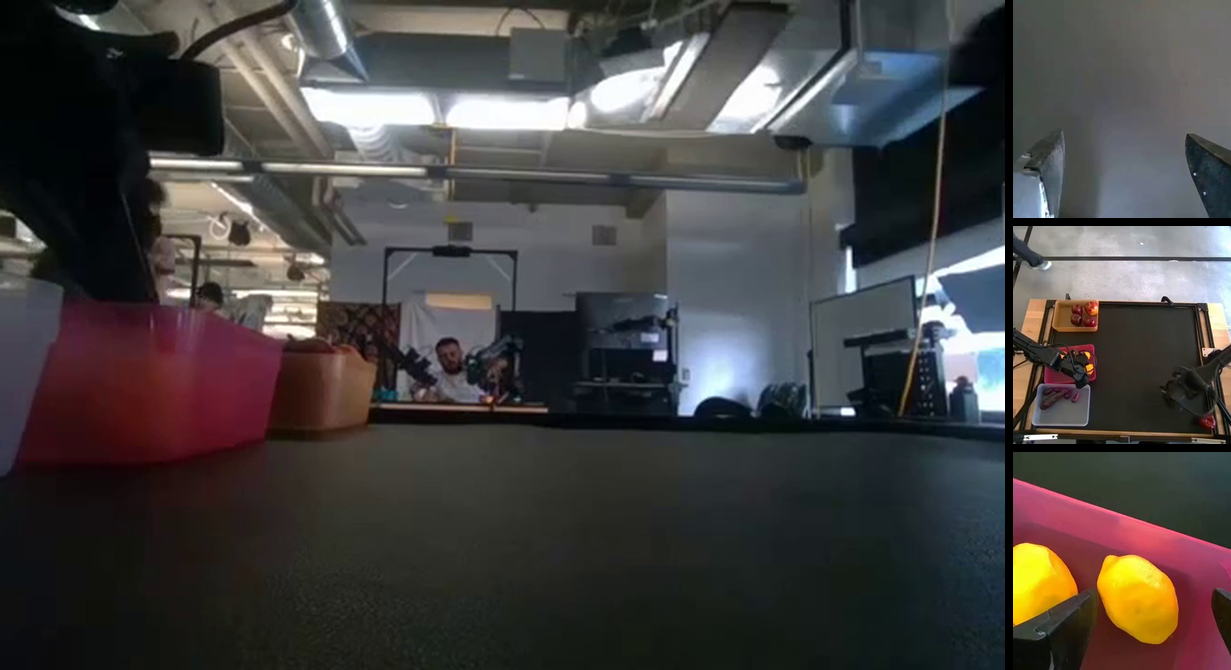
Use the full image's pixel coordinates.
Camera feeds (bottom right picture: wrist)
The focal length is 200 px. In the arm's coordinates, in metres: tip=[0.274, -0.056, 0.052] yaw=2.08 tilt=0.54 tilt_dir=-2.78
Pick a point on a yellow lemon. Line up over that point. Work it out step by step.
Yellow lemon: at (1138, 606)
Where the gripper would land: (1145, 597)
Gap right in the image ≈ -0.004 m
Gap up in the image ≈ -0.005 m
Image right, in the arm's axes = (cos(yaw), sin(yaw)) = (cos(2.08), sin(2.08)) = (-0.487, 0.873)
Image up, in the arm's axes = (-sin(yaw), cos(yaw)) = (-0.873, -0.487)
Move = gap right · image right + gap up · image up = -0.004 · (-0.487, 0.873) + (-0.005) · (-0.873, -0.487) = (0.006, -0.001) m
New position = tip + move = (0.274, -0.056) + (0.006, -0.001) = (0.280, -0.057) m
Length of the move = √(0.006² + (-0.001)²) = 0.006 m
Lined up before moving (within 0.02 m)? 0.006 < 0.02, so yes
